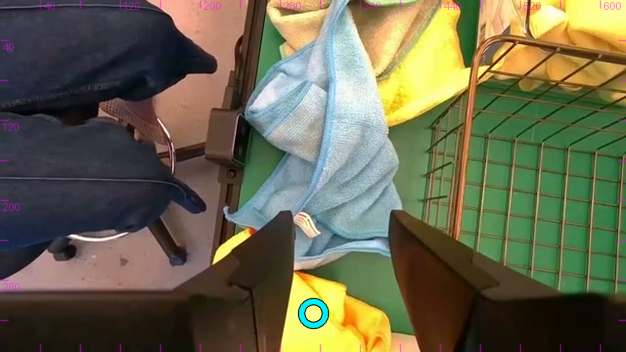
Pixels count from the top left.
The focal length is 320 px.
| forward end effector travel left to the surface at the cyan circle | 11.1 centimeters. |
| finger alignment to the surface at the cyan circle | 0.9 centimeters left, 14.5 centimeters down. |
